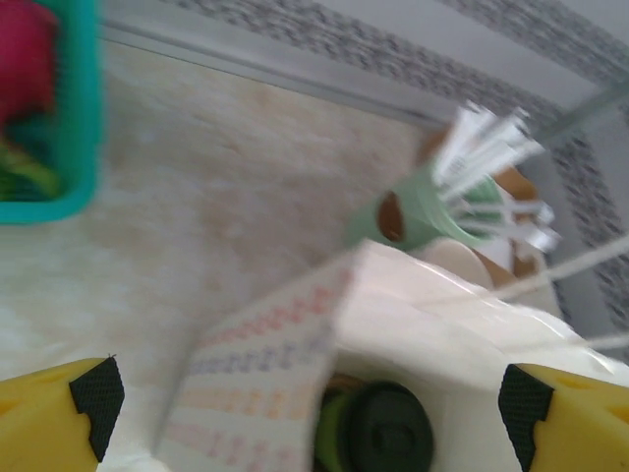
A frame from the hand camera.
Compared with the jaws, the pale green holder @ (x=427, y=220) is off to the right.
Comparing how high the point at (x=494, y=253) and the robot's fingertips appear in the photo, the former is higher.
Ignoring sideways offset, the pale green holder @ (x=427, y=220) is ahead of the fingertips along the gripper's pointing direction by 28.9 cm.
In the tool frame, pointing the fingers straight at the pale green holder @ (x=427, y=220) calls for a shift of 11.7 cm right and 8.2 cm down.
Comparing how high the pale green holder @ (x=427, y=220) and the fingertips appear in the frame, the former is higher.
